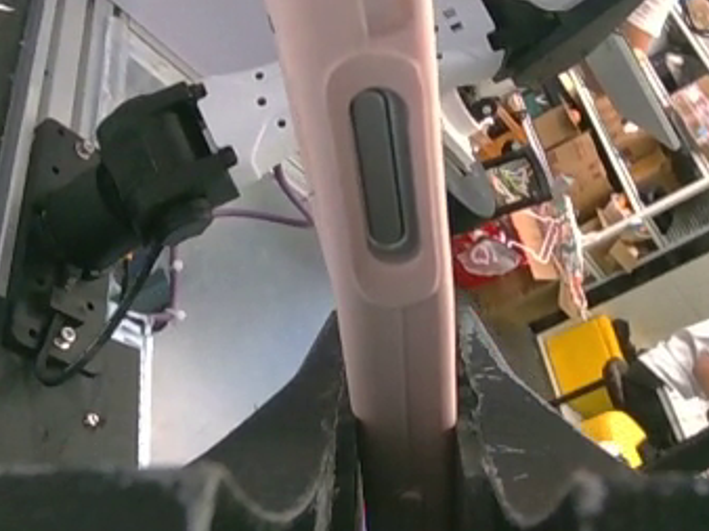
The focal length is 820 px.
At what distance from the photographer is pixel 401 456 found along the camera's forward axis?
0.10 m

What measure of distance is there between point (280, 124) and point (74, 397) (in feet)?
0.70

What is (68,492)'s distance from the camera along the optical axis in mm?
36

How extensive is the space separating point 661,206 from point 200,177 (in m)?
4.08

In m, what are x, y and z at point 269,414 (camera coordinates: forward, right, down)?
(0.093, -0.009, 0.016)

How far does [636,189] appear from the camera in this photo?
4.33 meters

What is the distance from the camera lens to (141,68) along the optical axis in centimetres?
78.9

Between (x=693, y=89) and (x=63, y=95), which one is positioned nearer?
(x=63, y=95)

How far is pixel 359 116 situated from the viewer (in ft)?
0.22

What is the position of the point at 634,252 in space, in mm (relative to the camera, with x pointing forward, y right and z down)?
(4415, 1544, -69)

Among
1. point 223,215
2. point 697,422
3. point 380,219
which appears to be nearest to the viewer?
point 380,219

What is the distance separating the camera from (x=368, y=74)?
0.07 m

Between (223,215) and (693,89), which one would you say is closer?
(223,215)

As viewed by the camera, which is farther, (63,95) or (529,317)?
(529,317)

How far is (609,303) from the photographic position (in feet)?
14.96

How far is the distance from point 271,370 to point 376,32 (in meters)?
0.69

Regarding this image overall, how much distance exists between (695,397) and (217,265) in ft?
7.61

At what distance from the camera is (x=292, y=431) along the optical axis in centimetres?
8.8

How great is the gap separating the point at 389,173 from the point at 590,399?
126.73 inches

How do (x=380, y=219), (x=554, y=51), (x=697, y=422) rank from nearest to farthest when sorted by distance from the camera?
(x=380, y=219) → (x=554, y=51) → (x=697, y=422)

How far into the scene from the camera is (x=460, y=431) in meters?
0.09

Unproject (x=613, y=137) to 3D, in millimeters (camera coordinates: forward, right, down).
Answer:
(4372, 1422, -703)

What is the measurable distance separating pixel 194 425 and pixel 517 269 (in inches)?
142.31
